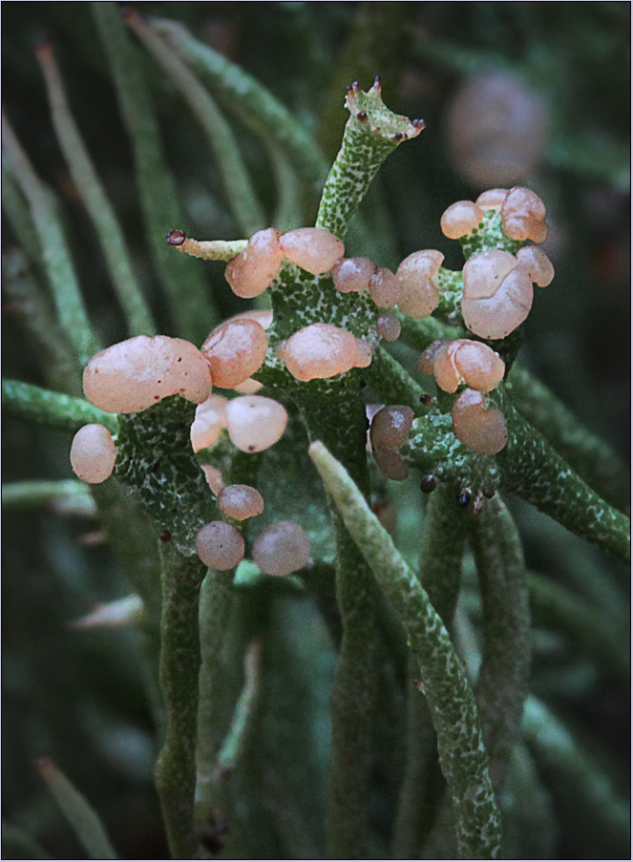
Prompt: Tell me how far into the scene the pale pink fruiting body near (x=146, y=374) sits, measured from the camera.
Response: 3.3 cm

Prompt: what depth is the cluster of apothecia near (x=323, y=356) at
Response: 3.4 cm

Prompt: How long is it, the cluster of apothecia near (x=323, y=356)?
Response: 1.4 cm

